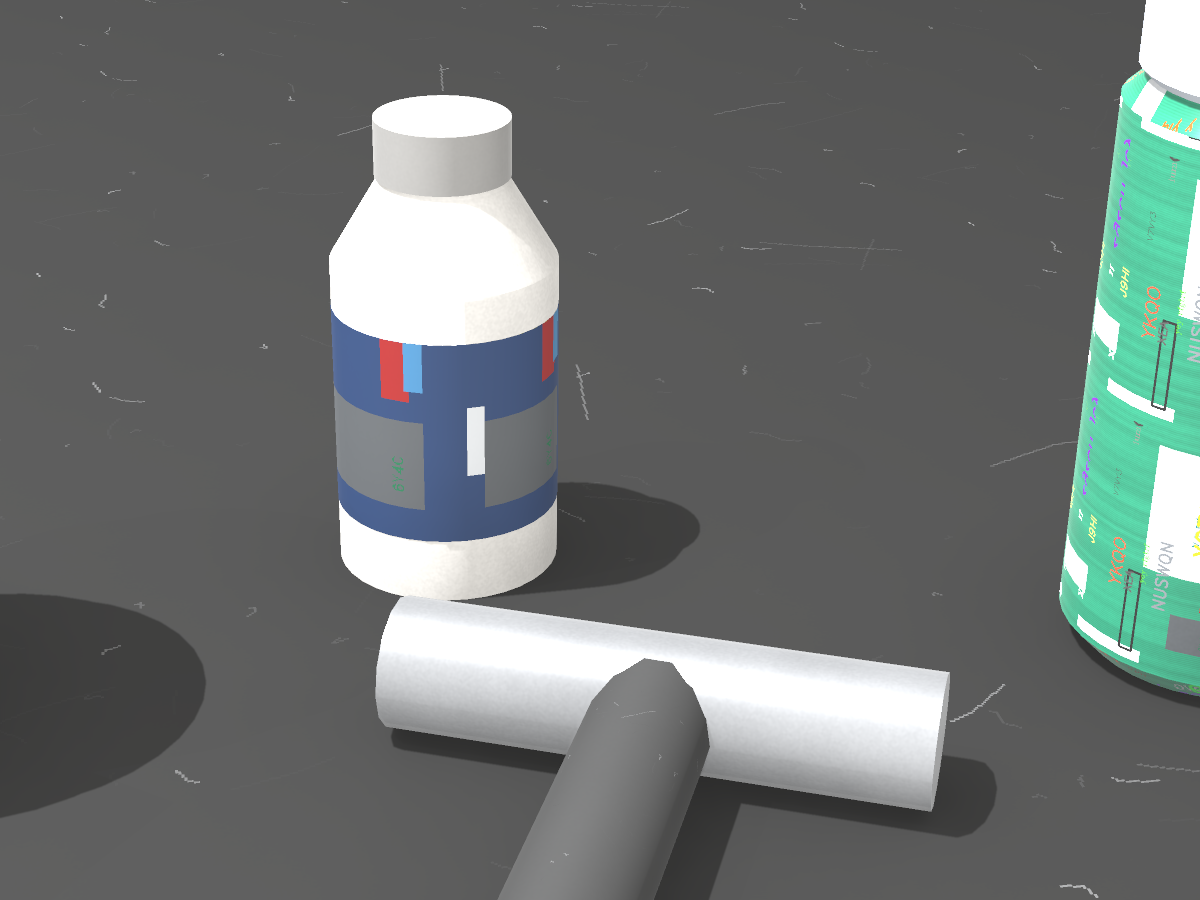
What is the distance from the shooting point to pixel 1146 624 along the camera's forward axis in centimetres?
45.9

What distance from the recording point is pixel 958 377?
612mm

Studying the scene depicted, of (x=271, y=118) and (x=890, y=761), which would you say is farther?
(x=271, y=118)

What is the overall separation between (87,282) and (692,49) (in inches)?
12.81

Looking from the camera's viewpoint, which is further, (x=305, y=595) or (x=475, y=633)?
(x=305, y=595)

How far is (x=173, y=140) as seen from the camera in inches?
30.98

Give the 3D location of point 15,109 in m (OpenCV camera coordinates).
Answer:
(-0.216, -0.126, 0.816)

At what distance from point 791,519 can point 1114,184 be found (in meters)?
0.129

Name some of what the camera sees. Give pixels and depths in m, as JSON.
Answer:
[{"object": "hammer", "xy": [652, 728], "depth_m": 0.407}]

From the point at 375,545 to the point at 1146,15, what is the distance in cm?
20.1

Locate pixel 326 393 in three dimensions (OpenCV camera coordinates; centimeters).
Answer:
(-7.4, -1.5, 59.6)

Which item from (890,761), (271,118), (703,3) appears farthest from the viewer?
(703,3)

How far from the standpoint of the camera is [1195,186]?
16.51 inches

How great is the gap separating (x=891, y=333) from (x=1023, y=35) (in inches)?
13.20

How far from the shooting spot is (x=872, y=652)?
480mm

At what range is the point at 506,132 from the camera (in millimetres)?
470

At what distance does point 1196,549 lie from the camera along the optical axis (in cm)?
44.7

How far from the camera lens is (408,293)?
18.36 inches
